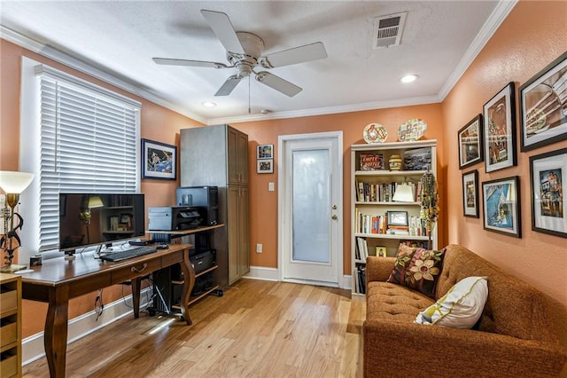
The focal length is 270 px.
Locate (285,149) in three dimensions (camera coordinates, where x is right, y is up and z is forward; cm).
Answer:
(3, 58, 399)

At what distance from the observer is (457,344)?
1.24m

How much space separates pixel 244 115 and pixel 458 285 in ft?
11.1

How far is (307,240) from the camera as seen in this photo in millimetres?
3883

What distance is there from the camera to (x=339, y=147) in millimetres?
3662

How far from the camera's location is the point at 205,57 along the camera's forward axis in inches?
92.5

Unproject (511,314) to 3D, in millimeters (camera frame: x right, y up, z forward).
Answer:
(1064, -585, 1262)

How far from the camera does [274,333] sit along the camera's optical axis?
246 centimetres

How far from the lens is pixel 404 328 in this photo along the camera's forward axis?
1308 millimetres

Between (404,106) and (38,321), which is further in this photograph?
(404,106)

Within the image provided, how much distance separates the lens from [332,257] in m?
3.72

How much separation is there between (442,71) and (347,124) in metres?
1.26

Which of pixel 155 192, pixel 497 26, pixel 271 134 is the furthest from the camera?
pixel 271 134

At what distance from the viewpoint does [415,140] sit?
125 inches

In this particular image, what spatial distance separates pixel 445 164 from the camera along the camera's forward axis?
3.16 meters

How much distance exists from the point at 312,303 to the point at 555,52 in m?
2.86

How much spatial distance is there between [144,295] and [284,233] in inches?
74.6

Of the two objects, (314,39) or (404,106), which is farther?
(404,106)

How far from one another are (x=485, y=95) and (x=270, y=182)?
2.66 meters

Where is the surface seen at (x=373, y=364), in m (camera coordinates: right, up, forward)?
(0.44, -0.86, 1.33)

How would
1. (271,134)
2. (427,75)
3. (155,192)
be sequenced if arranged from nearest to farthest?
(427,75)
(155,192)
(271,134)

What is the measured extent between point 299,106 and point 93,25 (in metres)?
2.36

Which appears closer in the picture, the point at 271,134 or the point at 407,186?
the point at 407,186
